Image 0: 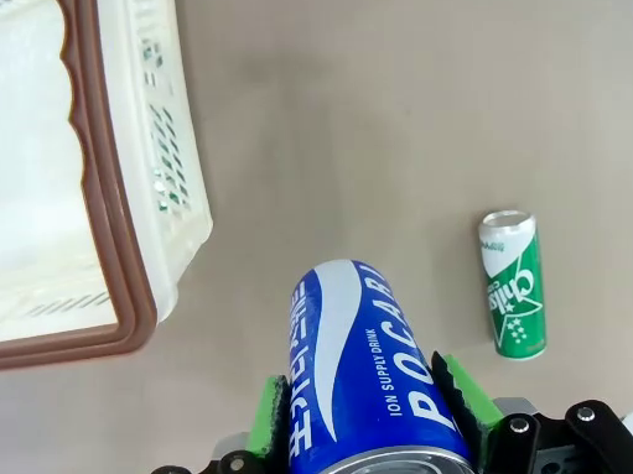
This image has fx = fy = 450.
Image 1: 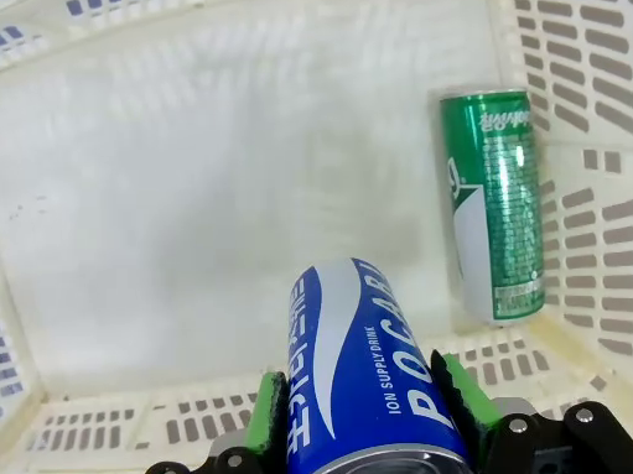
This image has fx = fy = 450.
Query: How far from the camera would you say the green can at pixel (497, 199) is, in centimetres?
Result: 22.5 centimeters
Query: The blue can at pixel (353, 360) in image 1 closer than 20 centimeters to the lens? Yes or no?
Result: yes
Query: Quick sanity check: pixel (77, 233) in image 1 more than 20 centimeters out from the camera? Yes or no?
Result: yes
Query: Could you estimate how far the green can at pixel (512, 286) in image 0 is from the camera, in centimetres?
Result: 36.0 centimeters
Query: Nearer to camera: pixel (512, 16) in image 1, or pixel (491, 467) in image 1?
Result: pixel (491, 467) in image 1
